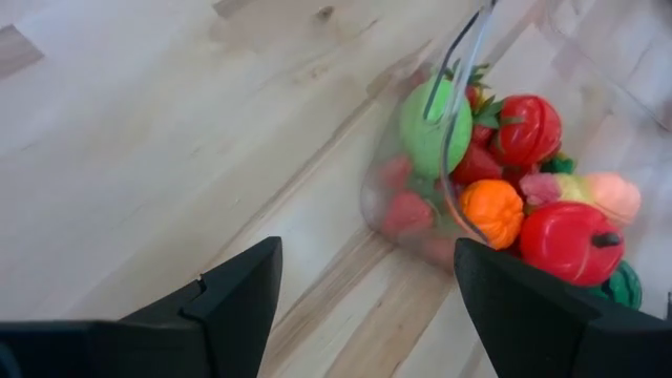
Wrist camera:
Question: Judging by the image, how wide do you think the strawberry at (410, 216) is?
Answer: approx. 3.1cm

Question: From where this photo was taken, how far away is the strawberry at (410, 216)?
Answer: approx. 22.2cm

